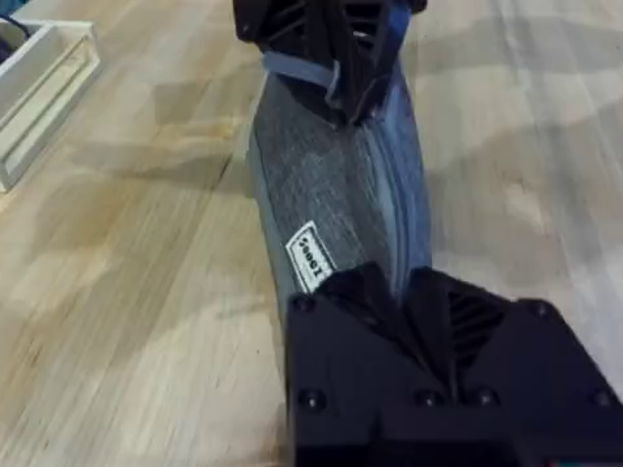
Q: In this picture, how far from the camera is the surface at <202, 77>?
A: 43.3 cm
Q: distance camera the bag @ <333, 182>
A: 23.1 cm
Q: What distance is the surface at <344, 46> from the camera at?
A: 21.9 cm
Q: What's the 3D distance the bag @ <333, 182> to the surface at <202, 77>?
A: 25.9 cm
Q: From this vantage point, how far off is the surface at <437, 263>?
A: 29.2 cm
